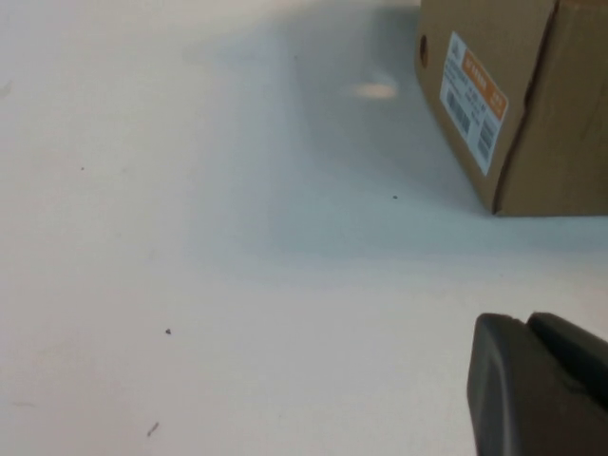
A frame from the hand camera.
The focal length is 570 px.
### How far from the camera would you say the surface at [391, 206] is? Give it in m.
I'd say 0.361 m.

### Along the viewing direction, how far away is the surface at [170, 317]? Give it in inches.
I'd estimate 11.1 in.

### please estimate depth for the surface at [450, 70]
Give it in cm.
It's roughly 41.7 cm from the lens.

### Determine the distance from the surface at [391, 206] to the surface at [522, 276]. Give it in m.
Somewhere around 0.088 m.

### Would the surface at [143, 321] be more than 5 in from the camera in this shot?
Yes.

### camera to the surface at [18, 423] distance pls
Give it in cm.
It's roughly 23.6 cm from the lens.

